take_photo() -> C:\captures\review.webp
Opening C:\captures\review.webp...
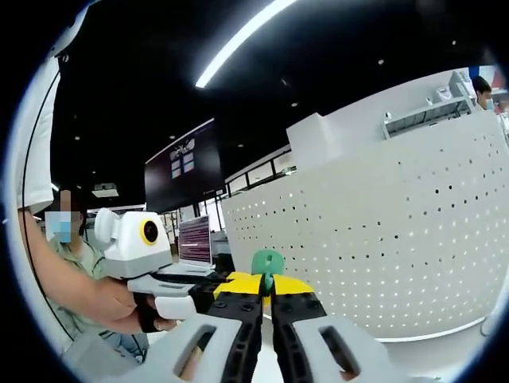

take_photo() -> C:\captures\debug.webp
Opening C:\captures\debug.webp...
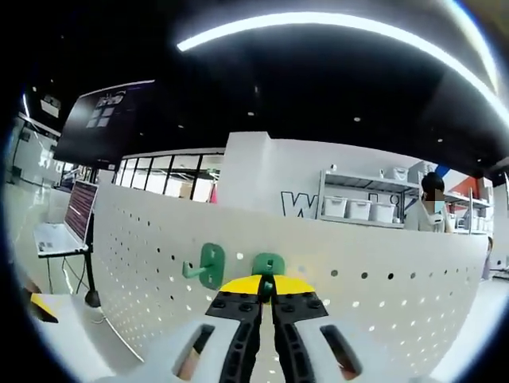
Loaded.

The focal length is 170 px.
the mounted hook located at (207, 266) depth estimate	13.7 cm
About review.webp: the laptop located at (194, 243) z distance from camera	78.2 cm
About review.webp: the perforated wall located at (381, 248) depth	20.5 cm
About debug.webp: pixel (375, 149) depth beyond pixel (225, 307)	228.5 cm
